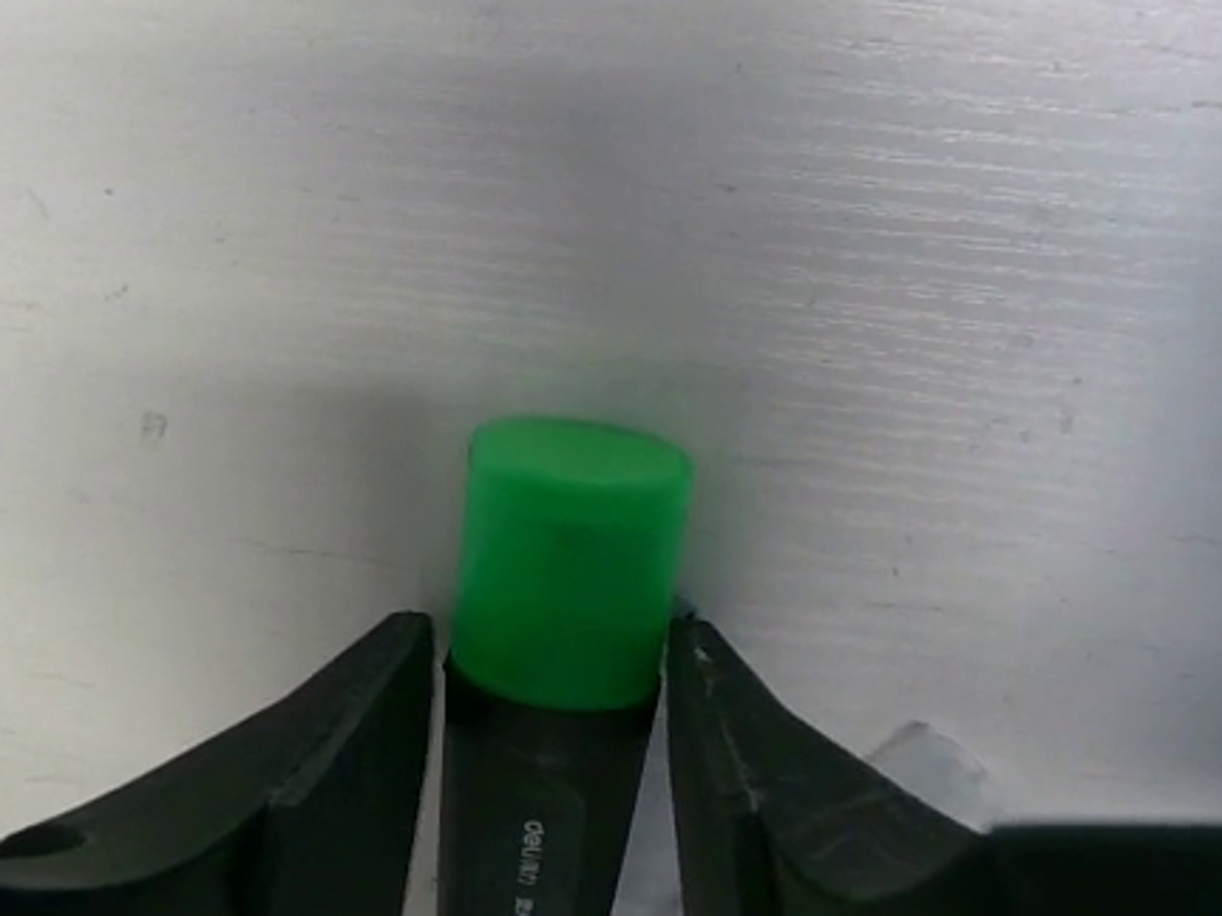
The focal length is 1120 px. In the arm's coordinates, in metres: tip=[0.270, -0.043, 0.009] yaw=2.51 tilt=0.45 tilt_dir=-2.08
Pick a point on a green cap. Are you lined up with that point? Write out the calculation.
Green cap: at (571, 537)
Going straight down, the gripper lands at: (545, 640)
Offset right in the picture ~ 0.004 m
Offset up in the picture ~ 0.023 m
Picture right, in the arm's axes = (cos(yaw), sin(yaw)) = (cos(2.51), sin(2.51)) = (-0.807, 0.590)
Picture up, in the arm's axes = (-sin(yaw), cos(yaw)) = (-0.590, -0.807)
Move = offset right * picture right + offset up * picture up = 0.004 * (-0.807, 0.590) + 0.023 * (-0.590, -0.807) = (-0.017, -0.016) m
Target = tip + move = (0.270, -0.043) + (-0.017, -0.016) = (0.253, -0.059) m
Length of the move = sqrt((-0.017)**2 + (-0.016)**2) = 0.023 m
Lined up (within 0.02 m)? 0.023 >= 0.02, so no
